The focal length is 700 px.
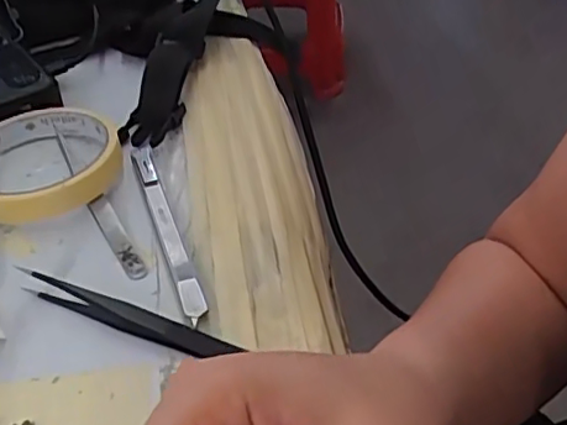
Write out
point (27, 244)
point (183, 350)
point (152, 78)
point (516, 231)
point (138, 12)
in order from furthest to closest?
point (138, 12), point (152, 78), point (516, 231), point (27, 244), point (183, 350)

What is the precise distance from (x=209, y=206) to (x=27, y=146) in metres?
0.128

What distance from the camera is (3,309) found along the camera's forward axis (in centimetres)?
31.2

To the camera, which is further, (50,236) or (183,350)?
(50,236)

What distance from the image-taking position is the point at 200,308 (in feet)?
0.993

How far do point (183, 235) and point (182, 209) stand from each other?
21 millimetres

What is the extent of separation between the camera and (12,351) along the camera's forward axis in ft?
0.967

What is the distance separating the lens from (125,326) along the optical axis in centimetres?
29.9

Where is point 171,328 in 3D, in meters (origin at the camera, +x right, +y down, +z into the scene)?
(-0.048, 0.049, 0.295)

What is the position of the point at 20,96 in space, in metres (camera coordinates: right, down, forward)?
(-0.156, -0.069, 0.407)

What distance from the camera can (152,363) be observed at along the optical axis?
28.9cm

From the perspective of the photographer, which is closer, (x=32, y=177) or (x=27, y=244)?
(x=27, y=244)

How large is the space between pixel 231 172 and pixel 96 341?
0.388 ft

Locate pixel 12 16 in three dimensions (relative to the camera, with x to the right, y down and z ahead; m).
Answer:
(-0.186, -0.135, 0.471)

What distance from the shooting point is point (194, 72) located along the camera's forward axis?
44.4 cm

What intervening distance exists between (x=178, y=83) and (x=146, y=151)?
0.194 feet

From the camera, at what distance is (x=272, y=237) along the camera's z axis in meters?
0.342

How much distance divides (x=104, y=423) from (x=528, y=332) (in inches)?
7.56

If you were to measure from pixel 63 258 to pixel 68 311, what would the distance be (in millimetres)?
36

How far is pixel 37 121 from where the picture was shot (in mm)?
406

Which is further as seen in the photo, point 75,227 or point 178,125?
point 178,125

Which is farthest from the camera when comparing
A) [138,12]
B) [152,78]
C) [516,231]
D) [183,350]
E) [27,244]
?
[138,12]

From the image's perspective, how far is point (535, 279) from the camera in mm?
343
